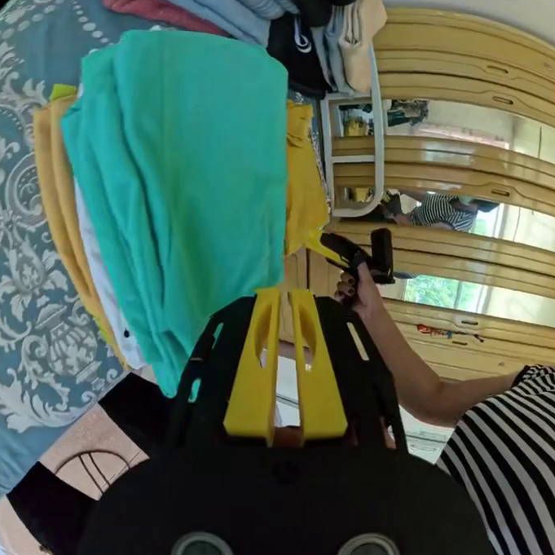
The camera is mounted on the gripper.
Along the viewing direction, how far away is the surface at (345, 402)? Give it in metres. 0.064 m
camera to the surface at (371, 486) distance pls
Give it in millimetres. 37 mm
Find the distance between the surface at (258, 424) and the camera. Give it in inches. 2.3 in
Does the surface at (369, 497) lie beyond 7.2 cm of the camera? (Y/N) N
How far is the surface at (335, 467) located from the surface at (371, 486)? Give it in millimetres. 11 mm
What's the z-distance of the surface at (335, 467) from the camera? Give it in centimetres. 4.3 cm
